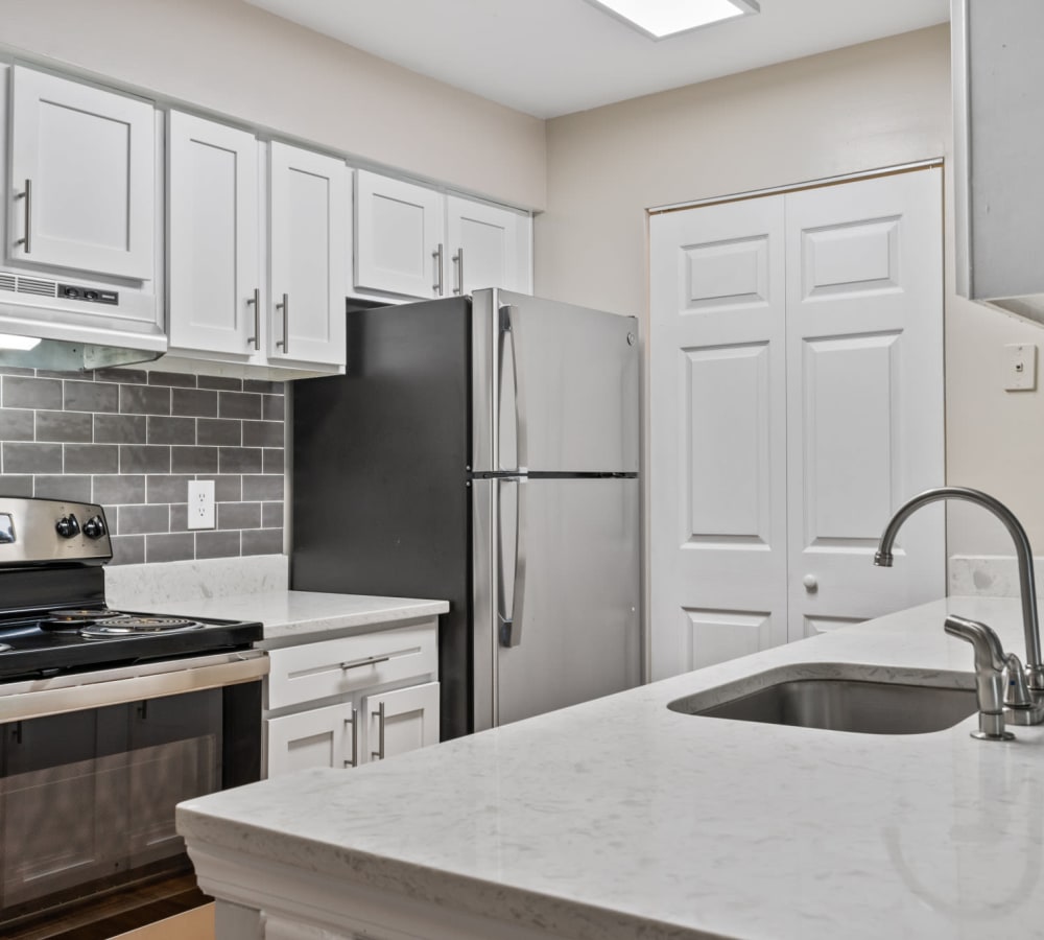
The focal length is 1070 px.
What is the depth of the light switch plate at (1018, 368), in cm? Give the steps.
Opposite edges: (1020, 344), (1020, 392)
Real size ≈ 13.1 cm
Size in the image = 392 - 344 = 48 px
Depth = focal length × real size / size in the image = 1070 × 13.1 / 48 = 292.0 cm
